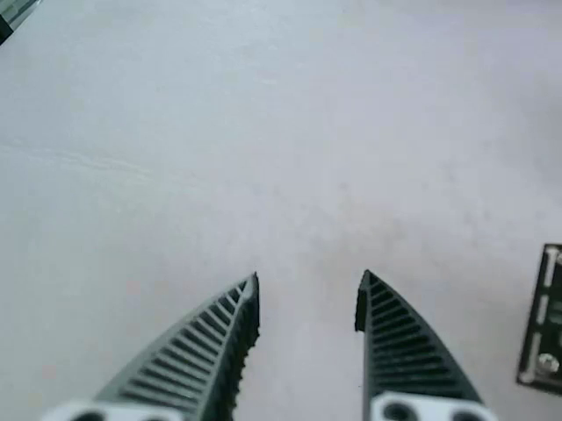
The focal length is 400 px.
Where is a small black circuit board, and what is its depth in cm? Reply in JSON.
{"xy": [539, 372], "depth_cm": 17.1}
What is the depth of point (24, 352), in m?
0.207
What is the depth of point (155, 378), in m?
0.086
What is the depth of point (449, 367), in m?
0.090
